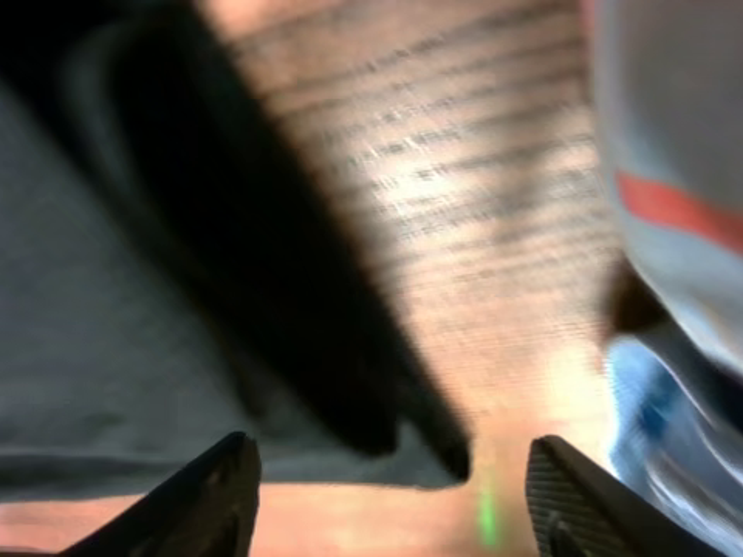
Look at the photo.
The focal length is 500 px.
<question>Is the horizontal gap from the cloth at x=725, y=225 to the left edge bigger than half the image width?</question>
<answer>yes</answer>
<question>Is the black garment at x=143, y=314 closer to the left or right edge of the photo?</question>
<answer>left</answer>
